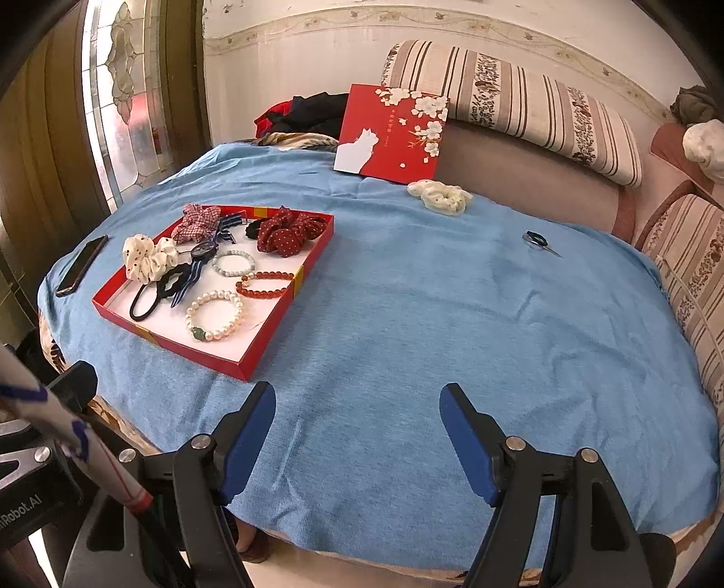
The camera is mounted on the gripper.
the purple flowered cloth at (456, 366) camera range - not found
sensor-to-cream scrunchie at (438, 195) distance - 469 mm
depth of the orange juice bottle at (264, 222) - not found
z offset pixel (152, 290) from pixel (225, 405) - 76 mm
